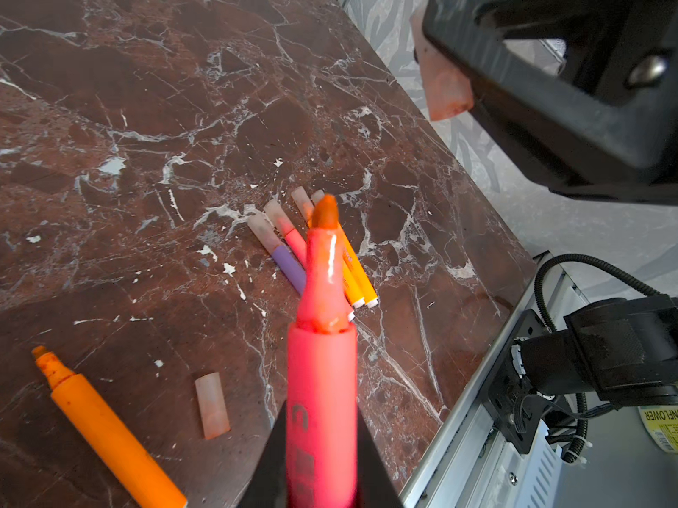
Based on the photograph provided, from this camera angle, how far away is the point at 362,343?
277mm

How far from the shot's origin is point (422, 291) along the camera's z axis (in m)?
0.36

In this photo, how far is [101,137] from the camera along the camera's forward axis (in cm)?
23.2

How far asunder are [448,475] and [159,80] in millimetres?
459

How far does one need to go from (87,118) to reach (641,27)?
0.34 metres

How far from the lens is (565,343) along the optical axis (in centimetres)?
32.8

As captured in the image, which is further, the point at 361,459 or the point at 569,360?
the point at 569,360

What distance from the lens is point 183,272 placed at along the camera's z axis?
219mm

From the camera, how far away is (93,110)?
0.24 m

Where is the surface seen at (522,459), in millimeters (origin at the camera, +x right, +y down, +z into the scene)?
(191, 202, 312)

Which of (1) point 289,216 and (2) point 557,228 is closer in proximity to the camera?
(1) point 289,216

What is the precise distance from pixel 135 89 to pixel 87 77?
1.47 inches

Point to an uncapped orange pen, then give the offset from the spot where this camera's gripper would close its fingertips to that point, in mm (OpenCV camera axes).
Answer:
(110, 432), offset (-120, 41, 56)

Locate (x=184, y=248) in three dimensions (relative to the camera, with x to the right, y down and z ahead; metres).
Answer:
(-0.128, -0.004, 0.228)

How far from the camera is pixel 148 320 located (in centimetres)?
19.3

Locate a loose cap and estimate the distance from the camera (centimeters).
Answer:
[213,405], 18.3 centimeters

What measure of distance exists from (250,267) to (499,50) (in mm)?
217

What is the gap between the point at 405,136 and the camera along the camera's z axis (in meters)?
0.52

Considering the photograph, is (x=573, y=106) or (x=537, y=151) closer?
(x=573, y=106)

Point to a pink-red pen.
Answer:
(322,365)
